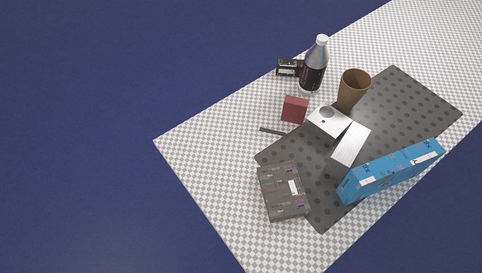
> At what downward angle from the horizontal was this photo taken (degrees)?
58
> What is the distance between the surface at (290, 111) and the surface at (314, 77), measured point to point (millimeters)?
123
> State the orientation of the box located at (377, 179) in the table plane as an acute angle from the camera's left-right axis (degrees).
22
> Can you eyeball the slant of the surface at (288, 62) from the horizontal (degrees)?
1
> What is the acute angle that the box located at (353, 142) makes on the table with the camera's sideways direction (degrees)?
54
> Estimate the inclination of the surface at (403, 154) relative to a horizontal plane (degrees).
0
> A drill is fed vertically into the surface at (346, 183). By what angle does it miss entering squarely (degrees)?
90
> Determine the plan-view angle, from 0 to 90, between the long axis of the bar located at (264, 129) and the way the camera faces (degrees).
74
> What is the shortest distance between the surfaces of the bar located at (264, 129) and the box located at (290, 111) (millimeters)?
40
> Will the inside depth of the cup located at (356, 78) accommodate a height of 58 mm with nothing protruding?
Yep
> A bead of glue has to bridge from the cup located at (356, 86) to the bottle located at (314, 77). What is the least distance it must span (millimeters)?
47
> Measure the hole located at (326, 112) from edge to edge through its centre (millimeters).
42
